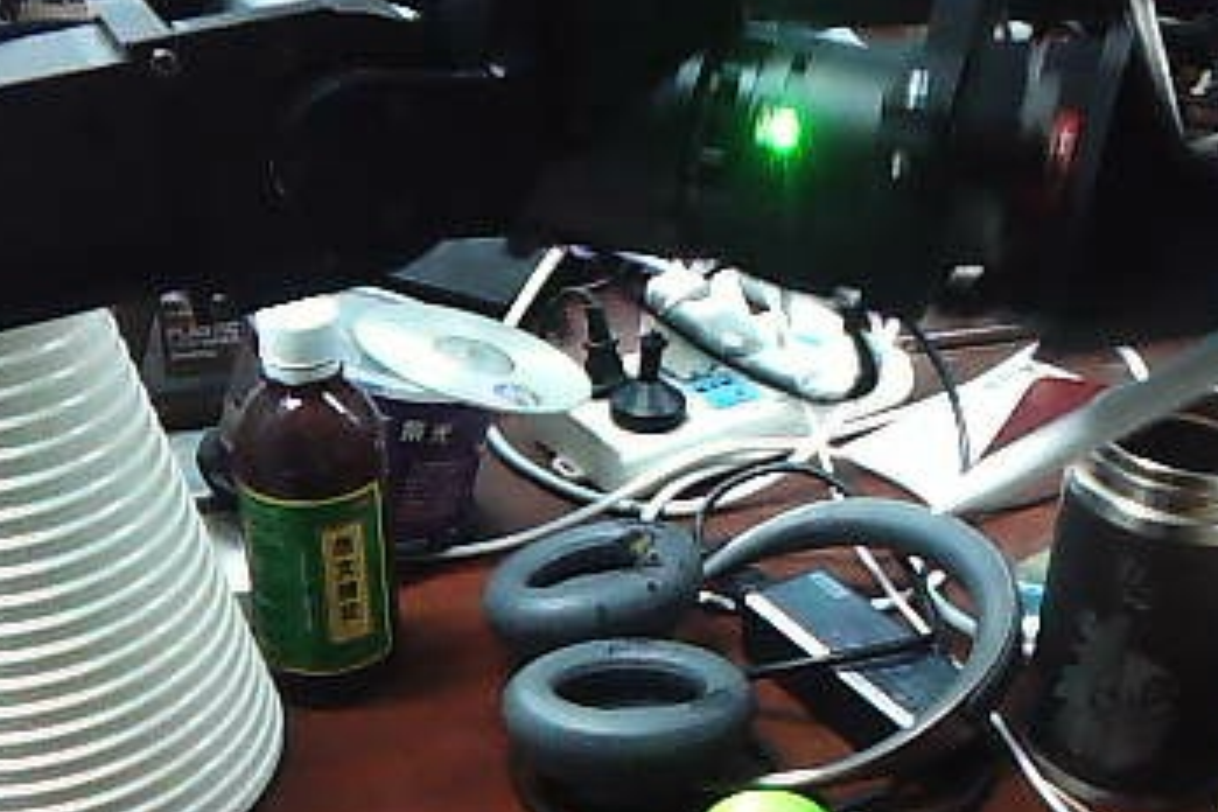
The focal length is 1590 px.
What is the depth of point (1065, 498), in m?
0.61
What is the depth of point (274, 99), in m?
0.32
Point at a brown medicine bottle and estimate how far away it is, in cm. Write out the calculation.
Pixel: (309, 435)
Edges: (238, 505), (381, 493)
Size in pixels = √((381 - 238)² + (505 - 493)²) = 144 px
Real size ≈ 5.6 cm
Depth = focal length × real size / size in pixels = 1590 × 5.6 / 144 = 61.8 cm
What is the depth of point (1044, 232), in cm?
32.5
